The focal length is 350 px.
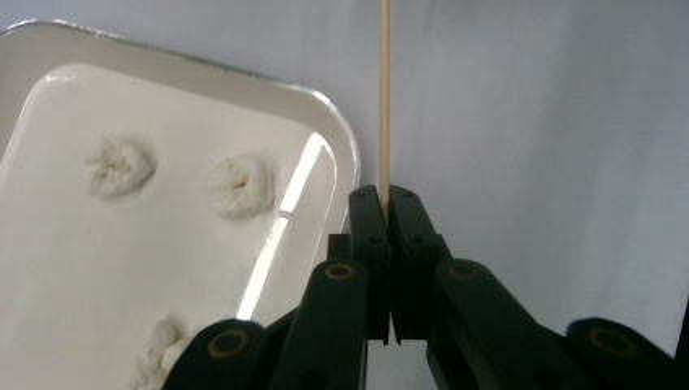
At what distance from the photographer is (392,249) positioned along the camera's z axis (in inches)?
3.30

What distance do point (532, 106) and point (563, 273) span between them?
0.207ft

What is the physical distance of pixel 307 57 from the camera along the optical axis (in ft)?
0.464

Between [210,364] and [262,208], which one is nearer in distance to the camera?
[210,364]

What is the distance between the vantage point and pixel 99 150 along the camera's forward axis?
0.130 meters

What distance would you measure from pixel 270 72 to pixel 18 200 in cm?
11.3

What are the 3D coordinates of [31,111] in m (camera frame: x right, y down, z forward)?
(-0.128, -0.034, 0.143)

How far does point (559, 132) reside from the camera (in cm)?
13.2

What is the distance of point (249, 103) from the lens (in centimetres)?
13.5

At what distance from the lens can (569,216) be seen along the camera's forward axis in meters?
0.129

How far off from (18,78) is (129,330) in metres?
0.108

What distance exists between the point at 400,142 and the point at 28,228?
0.494ft

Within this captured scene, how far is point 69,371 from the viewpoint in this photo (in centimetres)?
13.2

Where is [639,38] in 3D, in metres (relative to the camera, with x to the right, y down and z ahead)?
(0.112, -0.060, 0.133)

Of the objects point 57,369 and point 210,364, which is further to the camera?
point 57,369

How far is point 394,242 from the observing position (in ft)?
0.274
